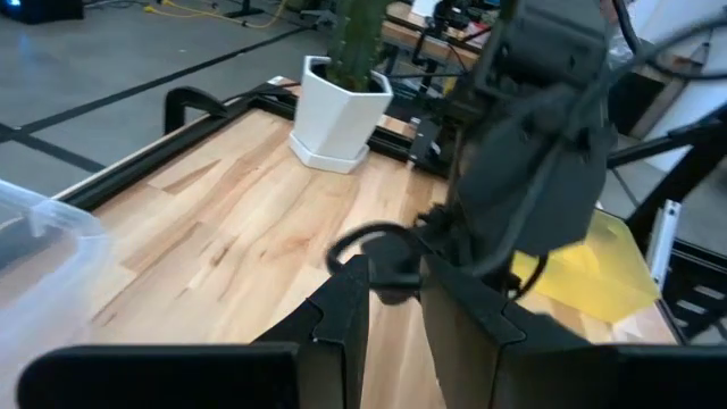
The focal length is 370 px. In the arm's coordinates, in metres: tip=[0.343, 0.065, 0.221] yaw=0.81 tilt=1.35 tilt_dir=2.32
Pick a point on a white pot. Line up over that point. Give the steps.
White pot: at (339, 114)
Going straight down, the gripper lands: below the picture
Gap right in the picture ≈ -0.024 m
Gap up in the picture ≈ 0.424 m
Picture right, in the arm's axes = (cos(yaw), sin(yaw)) = (cos(0.81), sin(0.81)) = (0.689, 0.724)
Picture up, in the arm's axes = (-sin(yaw), cos(yaw)) = (-0.724, 0.689)
Move = gap right * picture right + gap up * picture up = -0.024 * (0.689, 0.724) + 0.424 * (-0.724, 0.689) = (-0.324, 0.275) m
Target = tip + move = (0.343, 0.065) + (-0.324, 0.275) = (0.019, 0.340) m
Distance to move = sqrt((-0.324)^2 + 0.275^2) = 0.425 m
Lined up already (within 0.02 m)? 0.425 >= 0.02, so no
